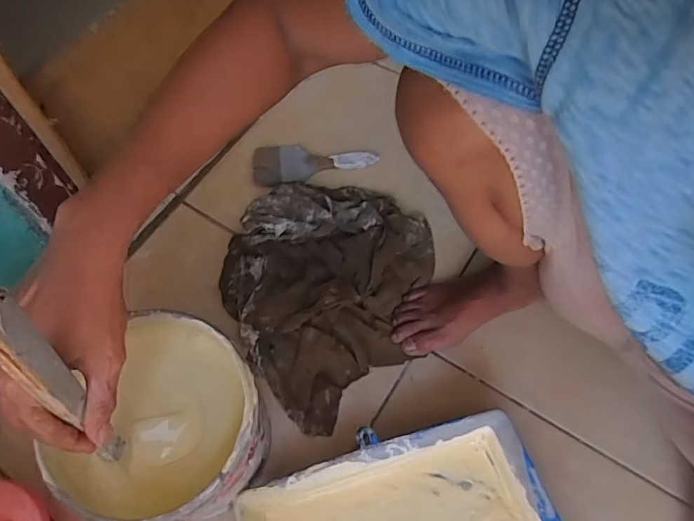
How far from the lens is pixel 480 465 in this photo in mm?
546

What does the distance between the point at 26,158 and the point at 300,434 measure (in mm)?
412

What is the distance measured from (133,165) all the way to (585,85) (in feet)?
0.760

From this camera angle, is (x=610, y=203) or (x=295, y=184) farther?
(x=295, y=184)

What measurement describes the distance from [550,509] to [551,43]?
42.9 cm

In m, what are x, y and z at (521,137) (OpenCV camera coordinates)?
(0.090, -0.064, 0.264)

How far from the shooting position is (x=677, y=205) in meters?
0.241

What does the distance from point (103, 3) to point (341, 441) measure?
57.34 inches

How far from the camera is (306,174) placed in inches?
28.58

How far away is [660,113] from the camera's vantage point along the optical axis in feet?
0.696

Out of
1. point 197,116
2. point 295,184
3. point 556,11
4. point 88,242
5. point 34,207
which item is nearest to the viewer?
point 556,11

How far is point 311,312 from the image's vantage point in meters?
0.602

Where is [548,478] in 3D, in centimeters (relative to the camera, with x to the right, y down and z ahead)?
(22.0, 24.1, 56.0)

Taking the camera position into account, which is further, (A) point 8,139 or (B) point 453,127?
(A) point 8,139

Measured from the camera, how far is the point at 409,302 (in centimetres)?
62.5

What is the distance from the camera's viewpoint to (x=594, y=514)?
0.546m

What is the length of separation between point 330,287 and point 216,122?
1.051 feet

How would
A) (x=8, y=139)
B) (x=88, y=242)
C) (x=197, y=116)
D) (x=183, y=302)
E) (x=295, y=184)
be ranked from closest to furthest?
(x=88, y=242), (x=197, y=116), (x=8, y=139), (x=183, y=302), (x=295, y=184)

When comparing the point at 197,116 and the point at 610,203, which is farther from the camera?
the point at 197,116

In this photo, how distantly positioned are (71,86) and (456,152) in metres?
0.418

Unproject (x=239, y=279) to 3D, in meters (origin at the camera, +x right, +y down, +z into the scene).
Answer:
(-0.144, 0.026, 0.635)

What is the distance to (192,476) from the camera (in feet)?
1.377

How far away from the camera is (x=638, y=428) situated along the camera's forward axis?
0.587m
